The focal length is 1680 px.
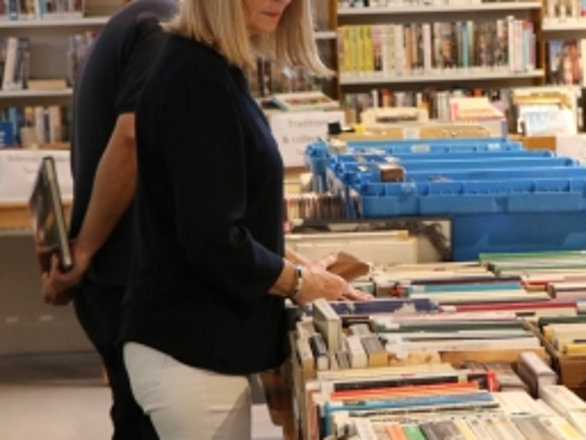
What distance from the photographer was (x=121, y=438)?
3.64 m

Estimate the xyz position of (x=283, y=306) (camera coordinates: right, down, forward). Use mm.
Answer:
(-15, 151, 2963)

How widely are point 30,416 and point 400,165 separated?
2957 mm

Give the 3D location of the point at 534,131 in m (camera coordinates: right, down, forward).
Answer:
(1.05, -0.39, 7.27)

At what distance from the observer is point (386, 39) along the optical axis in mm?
8265

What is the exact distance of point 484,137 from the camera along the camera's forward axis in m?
5.86

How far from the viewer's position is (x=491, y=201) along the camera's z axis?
3.77m

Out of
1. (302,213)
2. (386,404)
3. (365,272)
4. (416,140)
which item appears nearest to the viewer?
(386,404)

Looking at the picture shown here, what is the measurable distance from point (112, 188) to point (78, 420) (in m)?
3.32

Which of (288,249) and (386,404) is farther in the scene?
(288,249)

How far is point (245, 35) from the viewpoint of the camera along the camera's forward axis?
266 centimetres

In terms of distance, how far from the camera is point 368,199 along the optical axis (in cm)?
386

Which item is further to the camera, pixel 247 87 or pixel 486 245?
pixel 486 245

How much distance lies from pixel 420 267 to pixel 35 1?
197 inches

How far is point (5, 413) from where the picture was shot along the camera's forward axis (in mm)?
6825

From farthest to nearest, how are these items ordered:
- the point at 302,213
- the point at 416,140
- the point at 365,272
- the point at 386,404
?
1. the point at 416,140
2. the point at 302,213
3. the point at 365,272
4. the point at 386,404

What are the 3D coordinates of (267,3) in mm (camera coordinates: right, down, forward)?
(-40, -346, 2686)

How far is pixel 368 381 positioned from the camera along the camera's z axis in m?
2.53

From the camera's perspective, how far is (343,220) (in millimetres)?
3915

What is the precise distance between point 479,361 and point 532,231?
3.63ft

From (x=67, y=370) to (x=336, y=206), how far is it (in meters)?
3.73

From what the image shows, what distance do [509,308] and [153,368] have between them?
0.70m
